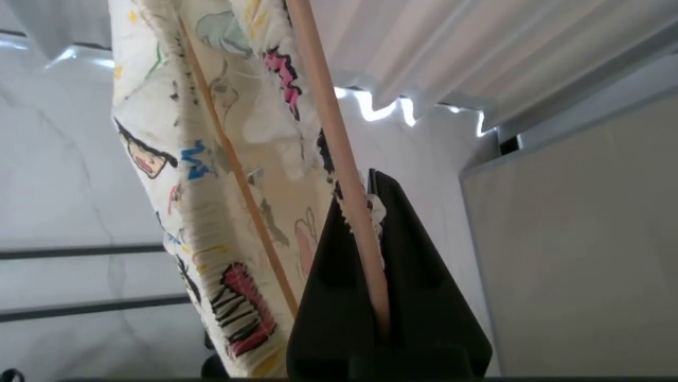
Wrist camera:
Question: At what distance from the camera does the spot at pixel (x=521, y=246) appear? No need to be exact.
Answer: Around 116 centimeters

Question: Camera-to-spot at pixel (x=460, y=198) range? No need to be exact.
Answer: Around 137 centimeters

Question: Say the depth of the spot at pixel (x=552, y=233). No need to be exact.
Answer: Around 107 centimeters

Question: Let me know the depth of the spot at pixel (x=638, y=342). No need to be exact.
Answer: Around 87 centimeters

